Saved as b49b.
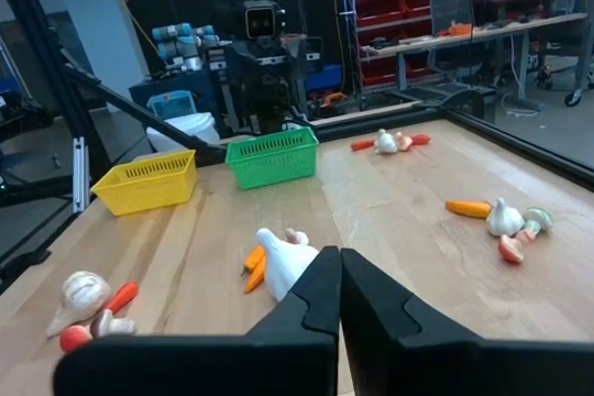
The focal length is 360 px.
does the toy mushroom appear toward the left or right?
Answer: Right.
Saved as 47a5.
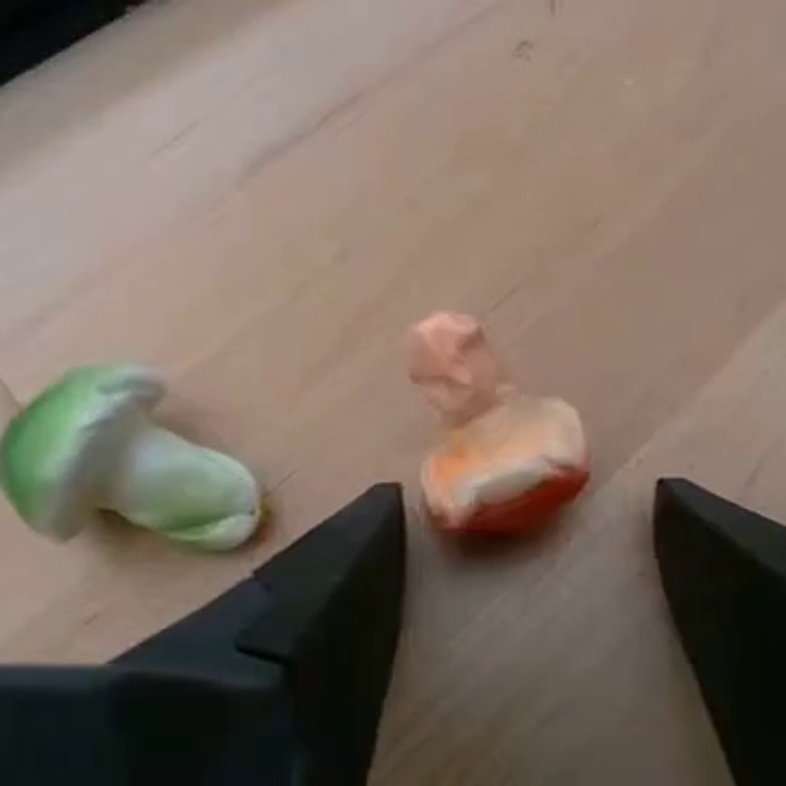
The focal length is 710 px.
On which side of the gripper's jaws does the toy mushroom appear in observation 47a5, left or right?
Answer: Left.
